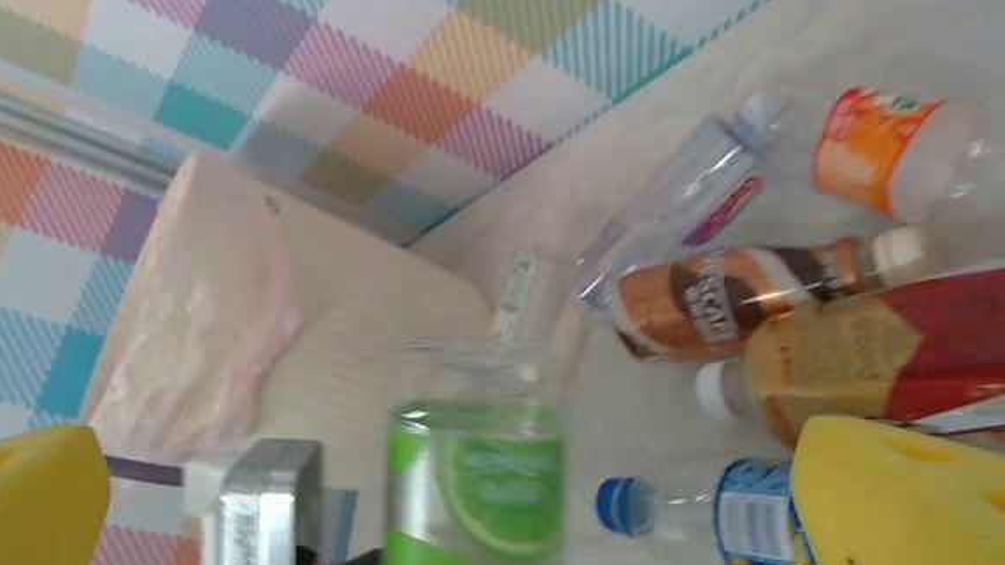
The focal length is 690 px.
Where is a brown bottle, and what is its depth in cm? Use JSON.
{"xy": [744, 290], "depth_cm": 35.5}
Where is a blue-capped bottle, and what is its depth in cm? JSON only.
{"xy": [723, 511], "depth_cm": 30.8}
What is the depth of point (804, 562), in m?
0.276
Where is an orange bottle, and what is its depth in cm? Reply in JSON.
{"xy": [874, 153], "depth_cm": 32.0}
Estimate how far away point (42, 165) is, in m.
0.771
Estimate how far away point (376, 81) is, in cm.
65.8
